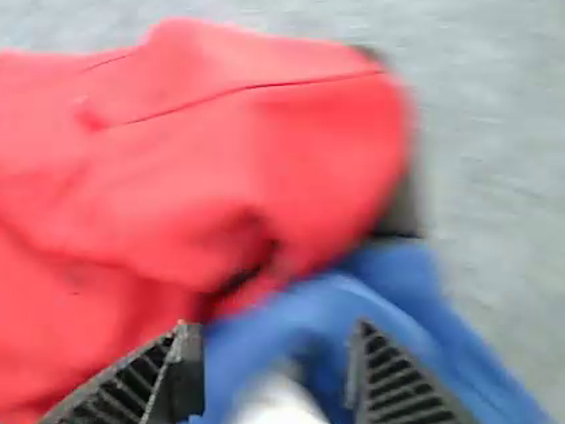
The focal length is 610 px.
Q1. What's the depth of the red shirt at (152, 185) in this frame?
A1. Depth: 22 centimetres.

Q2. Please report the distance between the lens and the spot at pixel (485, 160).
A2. Depth: 33 centimetres.

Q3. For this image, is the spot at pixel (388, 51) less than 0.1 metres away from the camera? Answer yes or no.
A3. no

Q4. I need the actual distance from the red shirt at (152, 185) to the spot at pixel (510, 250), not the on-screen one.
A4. They're about 19 centimetres apart.

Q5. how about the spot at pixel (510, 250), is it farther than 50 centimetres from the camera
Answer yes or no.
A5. no

